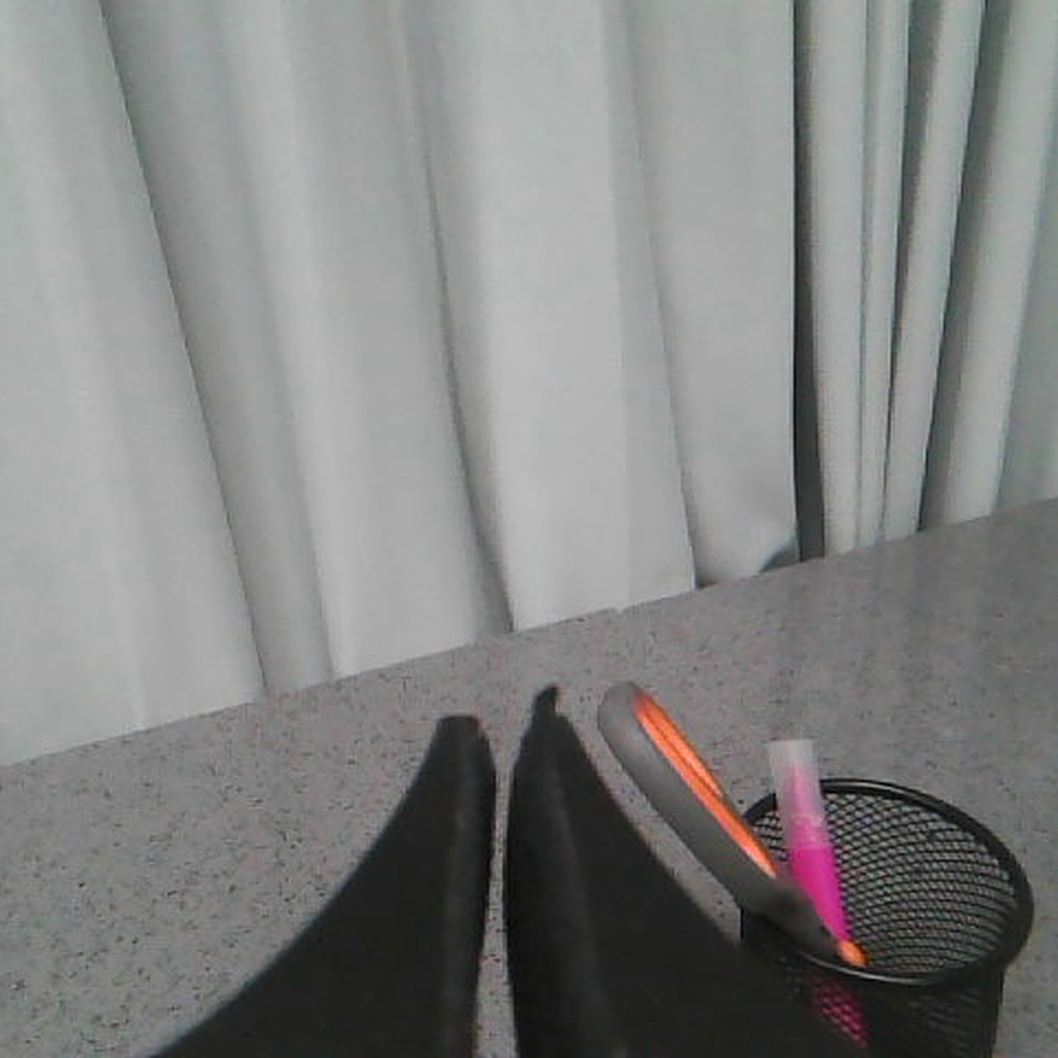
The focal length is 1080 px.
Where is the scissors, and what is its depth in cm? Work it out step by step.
Position in the image: (642, 732)
Opposite edges: (607, 694), (819, 953)
Apparent span = sqrt((819 - 607)**2 + (953 - 694)**2) = 335 px
Real span ~ 9.7 cm
Depth = focal length * real span / apparent span = 1080 * 9.7 / 335 = 31.3 cm
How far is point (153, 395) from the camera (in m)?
0.511
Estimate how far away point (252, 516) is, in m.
0.591
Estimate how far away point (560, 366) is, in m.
0.604
